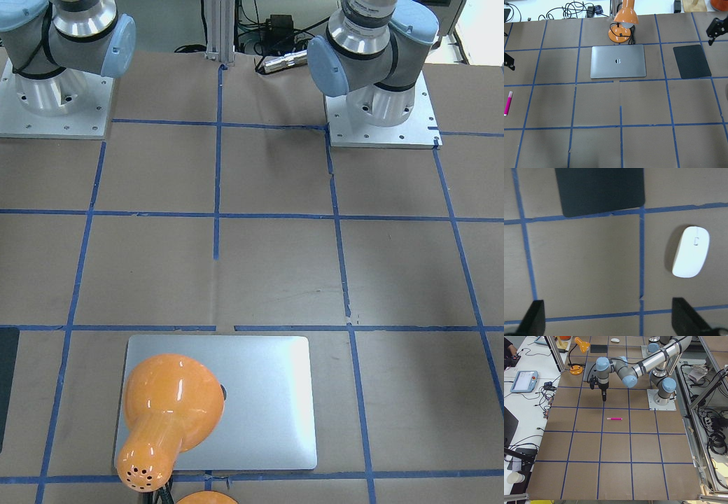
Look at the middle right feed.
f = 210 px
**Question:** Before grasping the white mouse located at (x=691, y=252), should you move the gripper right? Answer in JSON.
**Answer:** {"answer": true}

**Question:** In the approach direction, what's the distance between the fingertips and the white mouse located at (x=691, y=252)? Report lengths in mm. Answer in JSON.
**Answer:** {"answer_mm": 256}

